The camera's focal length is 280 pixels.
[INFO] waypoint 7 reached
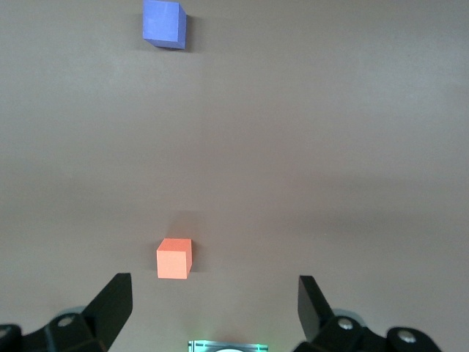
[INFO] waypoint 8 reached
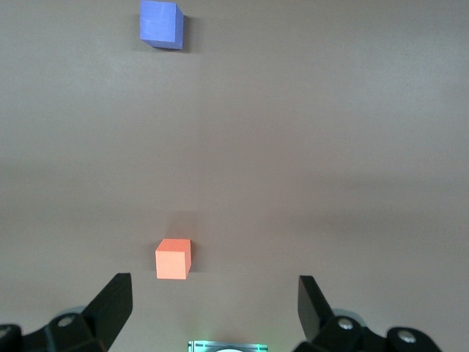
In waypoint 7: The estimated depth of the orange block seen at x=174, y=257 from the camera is 571 mm.
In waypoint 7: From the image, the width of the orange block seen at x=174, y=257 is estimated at 75 mm.
